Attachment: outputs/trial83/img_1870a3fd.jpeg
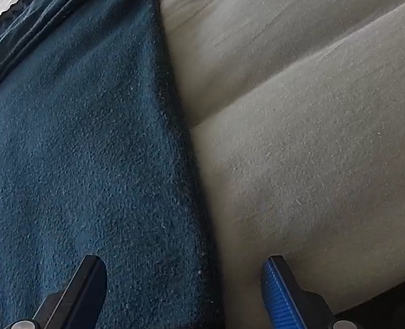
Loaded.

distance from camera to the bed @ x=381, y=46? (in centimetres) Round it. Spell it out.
sixteen centimetres

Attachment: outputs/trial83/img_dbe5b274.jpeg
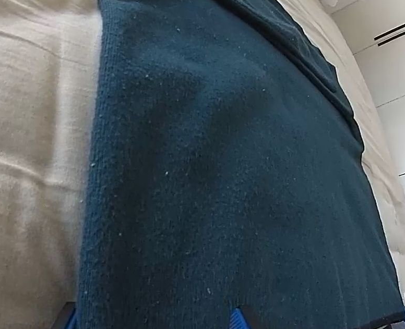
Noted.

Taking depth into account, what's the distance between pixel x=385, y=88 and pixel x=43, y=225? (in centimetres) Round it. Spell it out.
two hundred thirty-six centimetres

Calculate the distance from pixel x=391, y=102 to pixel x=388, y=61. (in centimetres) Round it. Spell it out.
thirty-three centimetres

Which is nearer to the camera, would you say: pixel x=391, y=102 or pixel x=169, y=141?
pixel x=169, y=141

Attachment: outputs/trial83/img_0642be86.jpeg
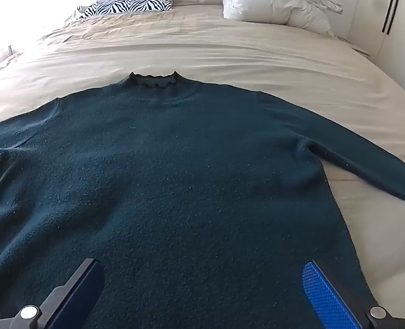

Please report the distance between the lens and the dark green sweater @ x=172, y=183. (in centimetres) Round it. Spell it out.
twenty-seven centimetres

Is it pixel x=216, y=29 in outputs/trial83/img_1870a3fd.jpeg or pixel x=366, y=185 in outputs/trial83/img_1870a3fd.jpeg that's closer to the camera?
pixel x=366, y=185 in outputs/trial83/img_1870a3fd.jpeg

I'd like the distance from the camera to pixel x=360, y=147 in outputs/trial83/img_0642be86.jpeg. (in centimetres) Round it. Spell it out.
thirty-six centimetres

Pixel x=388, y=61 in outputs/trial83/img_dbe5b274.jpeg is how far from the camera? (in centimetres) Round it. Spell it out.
one hundred ninety-six centimetres

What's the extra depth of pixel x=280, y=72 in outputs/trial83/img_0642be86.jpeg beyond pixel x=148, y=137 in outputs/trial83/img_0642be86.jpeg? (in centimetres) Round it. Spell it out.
twenty-four centimetres

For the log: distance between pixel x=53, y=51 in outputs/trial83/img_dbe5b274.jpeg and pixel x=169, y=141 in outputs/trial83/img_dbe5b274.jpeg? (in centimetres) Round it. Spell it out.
seven centimetres

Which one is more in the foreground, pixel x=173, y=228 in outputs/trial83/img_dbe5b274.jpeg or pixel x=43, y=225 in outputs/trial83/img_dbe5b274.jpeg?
pixel x=43, y=225 in outputs/trial83/img_dbe5b274.jpeg

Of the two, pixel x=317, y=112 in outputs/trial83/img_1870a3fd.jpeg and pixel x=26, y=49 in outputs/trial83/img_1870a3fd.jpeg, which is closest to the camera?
pixel x=317, y=112 in outputs/trial83/img_1870a3fd.jpeg

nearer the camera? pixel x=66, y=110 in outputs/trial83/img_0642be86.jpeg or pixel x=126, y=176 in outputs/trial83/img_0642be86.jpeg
pixel x=126, y=176 in outputs/trial83/img_0642be86.jpeg

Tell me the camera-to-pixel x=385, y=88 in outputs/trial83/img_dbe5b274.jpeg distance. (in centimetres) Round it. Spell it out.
one hundred ninety-five centimetres

